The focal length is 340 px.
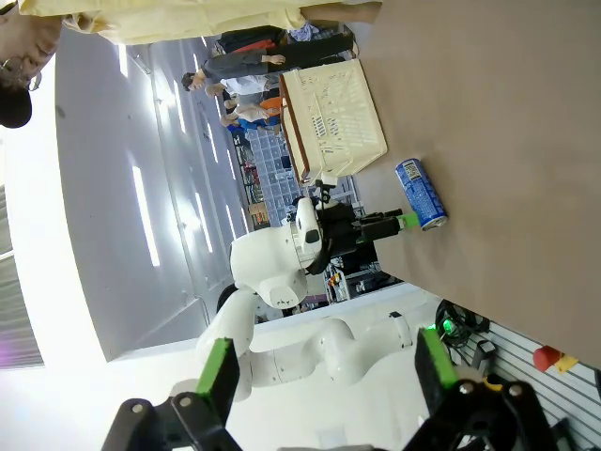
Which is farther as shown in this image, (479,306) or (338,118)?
(338,118)

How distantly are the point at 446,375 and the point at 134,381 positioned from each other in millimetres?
2521

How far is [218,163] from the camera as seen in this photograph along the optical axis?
5.471 metres

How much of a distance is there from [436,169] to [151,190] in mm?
3701

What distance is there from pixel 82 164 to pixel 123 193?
2.141ft

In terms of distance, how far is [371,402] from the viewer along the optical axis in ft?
6.756

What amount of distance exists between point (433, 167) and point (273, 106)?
4.121 m

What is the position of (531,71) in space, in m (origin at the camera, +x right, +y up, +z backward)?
(0.219, 0.156, -0.253)

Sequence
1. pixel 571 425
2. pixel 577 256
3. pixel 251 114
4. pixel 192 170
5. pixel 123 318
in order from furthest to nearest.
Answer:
pixel 192 170 → pixel 251 114 → pixel 123 318 → pixel 571 425 → pixel 577 256

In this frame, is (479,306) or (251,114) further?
(251,114)

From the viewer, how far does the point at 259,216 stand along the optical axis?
5.454 meters

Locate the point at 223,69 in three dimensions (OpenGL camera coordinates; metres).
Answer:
(-0.810, 1.623, -3.067)

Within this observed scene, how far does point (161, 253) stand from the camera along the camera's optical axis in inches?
138.73

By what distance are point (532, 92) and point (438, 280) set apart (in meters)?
0.449

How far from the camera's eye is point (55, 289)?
2028mm

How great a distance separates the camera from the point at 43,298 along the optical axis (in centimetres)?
202.1

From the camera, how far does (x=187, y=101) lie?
492.3 centimetres

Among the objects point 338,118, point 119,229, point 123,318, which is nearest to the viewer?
point 338,118

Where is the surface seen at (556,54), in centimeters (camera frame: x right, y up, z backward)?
(22.0, 15.7, -21.0)

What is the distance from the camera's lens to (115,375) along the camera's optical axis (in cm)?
203.9

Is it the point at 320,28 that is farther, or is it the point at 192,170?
the point at 192,170

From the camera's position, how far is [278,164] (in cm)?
533.4

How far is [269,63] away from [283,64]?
0.138 metres
